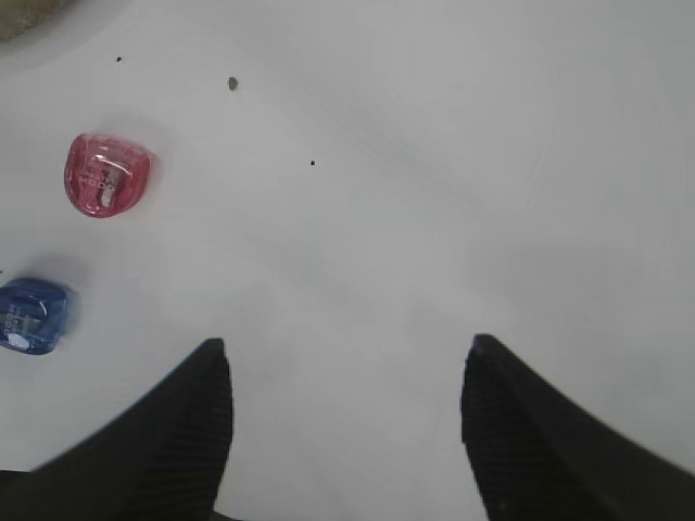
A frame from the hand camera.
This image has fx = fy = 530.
### What is the depth gap between the gripper fingertips and the red pencil sharpener at 106,167, along the approach direction only, in centimeters? A rough figure will do. Spell it out.
Sixteen centimetres

### Relative to the gripper, how far over to the left or right is the red pencil sharpener at 106,167, in centimeters? A rough figure will do. Spell it out.
Left by twelve centimetres

### What's the left-right separation from the fingertips to the blue pencil sharpener at 33,303, in centimeters? A rough figure will do. Spell it out.
Left by sixteen centimetres

### Advance the TCP 7 centimetres along its approach direction: would it remain short of the blue pencil sharpener at 33,303? Return a boolean.
True

